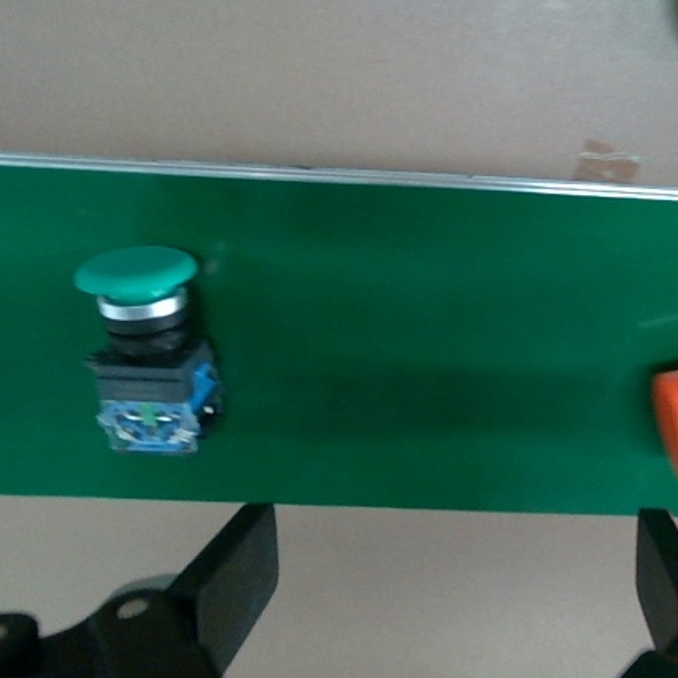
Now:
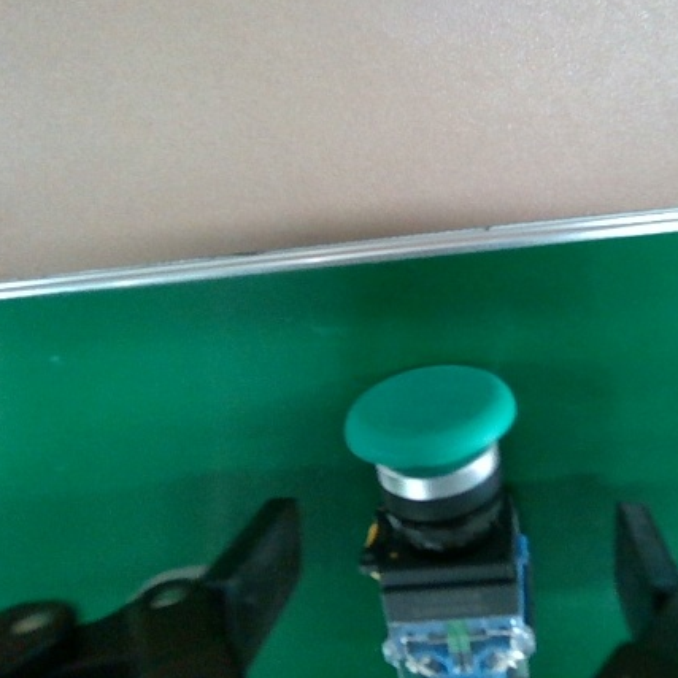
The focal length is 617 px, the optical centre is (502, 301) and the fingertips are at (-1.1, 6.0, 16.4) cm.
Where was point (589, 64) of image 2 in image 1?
[443, 64]
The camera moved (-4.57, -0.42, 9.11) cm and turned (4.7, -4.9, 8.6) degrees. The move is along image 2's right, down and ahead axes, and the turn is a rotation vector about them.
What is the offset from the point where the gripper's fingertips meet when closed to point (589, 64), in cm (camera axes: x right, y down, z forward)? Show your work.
Same point in image 1: (443, 64)
Lens distortion: small
With the camera's turn undone = (443, 64) rotated by (-4.7, 4.9, -8.6) degrees = (467, 129)
Disparity in x = 467 - 589 = -122 px
Pixels from centre = 467 - 502 = -35 px
Depth = (focal length * move right - pixels from centre * move ahead) / disparity = (617 * (-4.57) - (-35) * 9.11) / (-122) = (-2819.69 - (-318.85)) / (-122) = -2500.84 / (-122) = 20.5 cm
Right of the camera = (x - centre x) * depth / focal length = (589 - 502) * 20.5 / 617 = 2.9 cm
Down from the camera = (y - centre y) * depth / focal length = (64 - 301) * 20.5 / 617 = -7.9 cm
Offset = (right, down, depth) - fingertips = (2.9, -7.9, 20.5) - (-1.1, 6.0, 16.4) = (4.0, -13.9, 4.1) cm
Is that point where the fingertips would close? no
